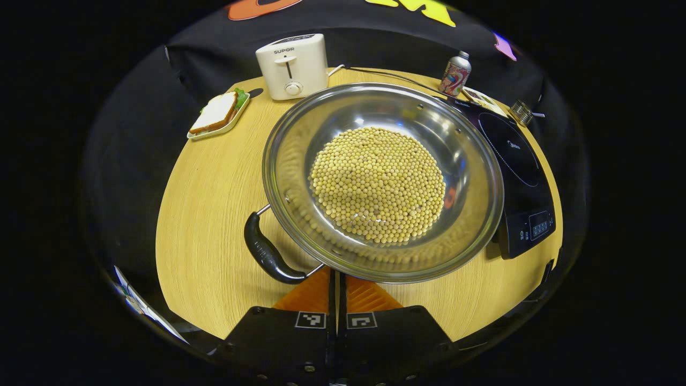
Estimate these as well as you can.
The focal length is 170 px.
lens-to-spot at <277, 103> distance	302mm.
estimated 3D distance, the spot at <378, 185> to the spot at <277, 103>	295mm.
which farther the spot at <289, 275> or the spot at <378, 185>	The spot at <378, 185>.
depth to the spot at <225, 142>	257mm.
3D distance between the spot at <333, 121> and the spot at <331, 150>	48mm.
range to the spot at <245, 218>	203mm.
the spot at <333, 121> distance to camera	221mm.
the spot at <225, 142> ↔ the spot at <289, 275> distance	292mm.
